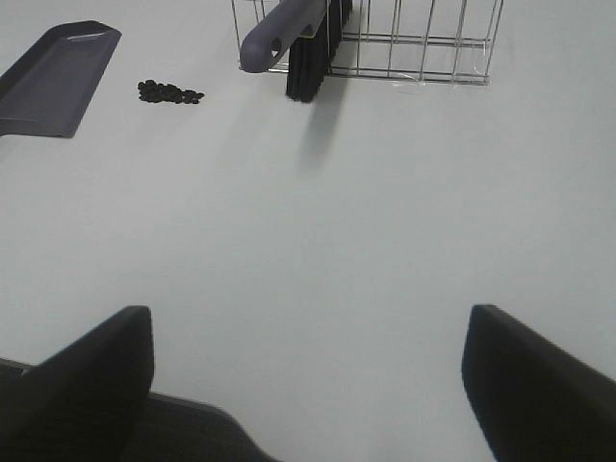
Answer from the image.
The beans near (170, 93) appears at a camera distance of 57.1 centimeters.
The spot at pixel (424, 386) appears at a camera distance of 33.9 centimeters.
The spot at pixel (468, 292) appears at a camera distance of 38.4 centimeters.
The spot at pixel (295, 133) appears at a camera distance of 51.7 centimeters.
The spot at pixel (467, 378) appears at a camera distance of 11.9 centimeters.
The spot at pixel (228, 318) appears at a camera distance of 38.0 centimeters.
